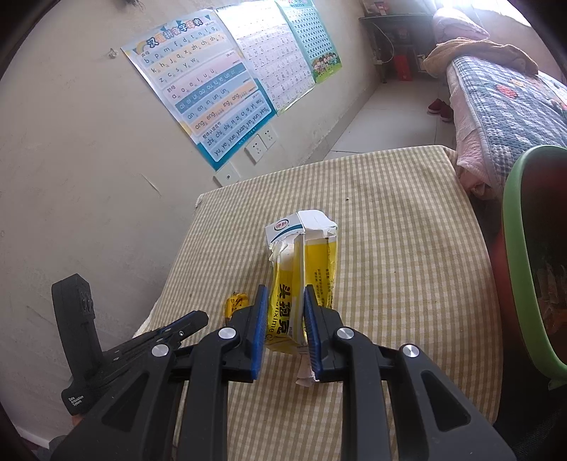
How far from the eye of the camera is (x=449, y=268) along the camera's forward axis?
0.643 feet

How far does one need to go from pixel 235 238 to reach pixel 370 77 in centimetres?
194.5

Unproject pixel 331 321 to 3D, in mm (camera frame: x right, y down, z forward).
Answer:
(21, 36, 89)

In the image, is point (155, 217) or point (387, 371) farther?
point (155, 217)

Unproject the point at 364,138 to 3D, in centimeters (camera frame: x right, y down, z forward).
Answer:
(48.7, -61.1, 115.3)

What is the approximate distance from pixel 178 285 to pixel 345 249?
310 millimetres

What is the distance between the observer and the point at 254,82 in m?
0.71

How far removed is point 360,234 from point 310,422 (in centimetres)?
23.8

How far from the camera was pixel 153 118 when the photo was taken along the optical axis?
0.50 meters

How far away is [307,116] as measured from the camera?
999 millimetres

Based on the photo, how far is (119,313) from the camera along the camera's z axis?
21.87 inches

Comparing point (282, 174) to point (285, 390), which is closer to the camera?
point (285, 390)

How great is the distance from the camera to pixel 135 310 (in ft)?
1.98

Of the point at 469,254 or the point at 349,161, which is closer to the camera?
the point at 469,254

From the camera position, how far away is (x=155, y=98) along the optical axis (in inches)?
18.77

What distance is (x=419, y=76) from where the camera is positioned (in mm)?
1422

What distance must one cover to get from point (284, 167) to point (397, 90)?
1425 mm
